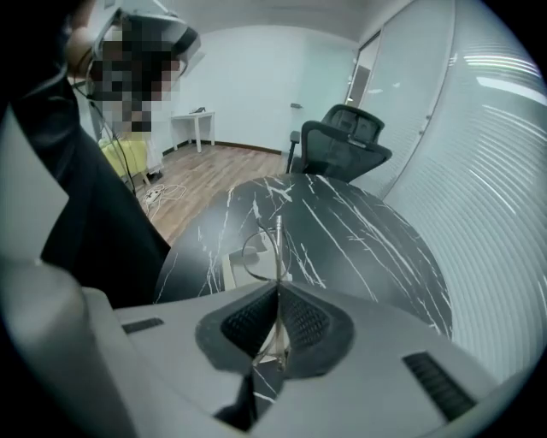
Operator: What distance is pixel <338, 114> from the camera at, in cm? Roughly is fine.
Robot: 49 cm.
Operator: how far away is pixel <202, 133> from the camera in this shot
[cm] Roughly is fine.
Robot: 220 cm.
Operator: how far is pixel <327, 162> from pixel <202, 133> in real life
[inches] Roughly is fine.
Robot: 108 in.
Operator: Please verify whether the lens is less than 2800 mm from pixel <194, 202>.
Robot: Yes.
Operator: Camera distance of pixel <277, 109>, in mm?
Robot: 1895 mm.
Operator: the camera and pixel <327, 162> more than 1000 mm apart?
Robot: No.
